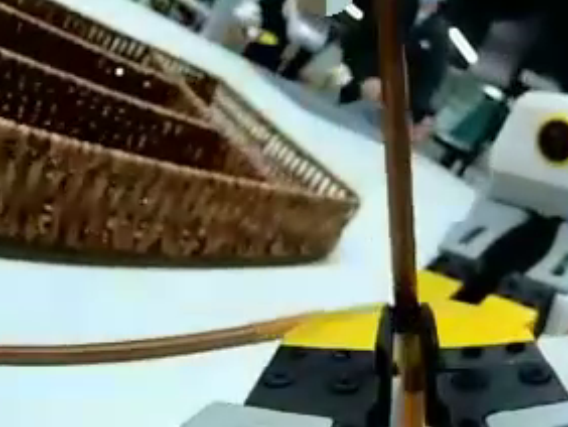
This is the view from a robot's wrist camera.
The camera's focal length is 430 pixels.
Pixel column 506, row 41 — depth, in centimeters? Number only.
175.8

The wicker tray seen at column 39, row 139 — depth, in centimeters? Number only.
13.7

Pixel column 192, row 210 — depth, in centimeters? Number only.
20.8

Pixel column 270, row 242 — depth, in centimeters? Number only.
26.5

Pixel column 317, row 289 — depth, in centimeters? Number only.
27.1

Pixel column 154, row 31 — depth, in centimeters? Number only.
75.2

